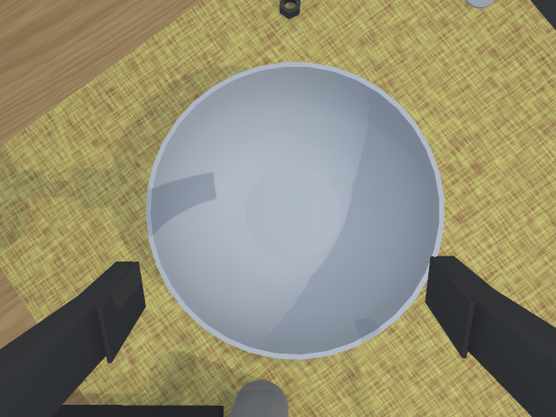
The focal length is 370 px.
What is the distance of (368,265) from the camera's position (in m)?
0.264

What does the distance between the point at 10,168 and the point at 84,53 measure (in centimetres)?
11.2

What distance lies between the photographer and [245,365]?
0.925ft

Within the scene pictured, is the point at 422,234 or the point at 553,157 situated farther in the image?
the point at 553,157

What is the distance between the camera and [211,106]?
0.243 metres

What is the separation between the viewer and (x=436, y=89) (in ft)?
0.950

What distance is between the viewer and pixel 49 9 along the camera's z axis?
30.9 centimetres

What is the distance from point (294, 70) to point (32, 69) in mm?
228

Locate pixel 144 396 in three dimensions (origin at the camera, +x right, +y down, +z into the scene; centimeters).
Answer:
(-10.3, 14.5, 28.4)

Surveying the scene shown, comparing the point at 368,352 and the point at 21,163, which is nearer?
the point at 368,352

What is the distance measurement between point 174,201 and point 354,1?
0.703ft

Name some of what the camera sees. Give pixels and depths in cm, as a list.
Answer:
- bowl (294, 210): 28.4 cm
- nut (289, 11): 29.0 cm

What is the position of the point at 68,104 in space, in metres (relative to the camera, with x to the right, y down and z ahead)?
(-0.172, -0.085, 0.302)

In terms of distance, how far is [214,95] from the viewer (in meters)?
0.234

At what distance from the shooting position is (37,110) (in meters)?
0.303

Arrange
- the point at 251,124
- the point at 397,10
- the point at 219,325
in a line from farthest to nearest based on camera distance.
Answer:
the point at 397,10
the point at 251,124
the point at 219,325

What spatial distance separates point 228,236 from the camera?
0.281 metres

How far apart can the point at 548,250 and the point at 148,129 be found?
1.060ft
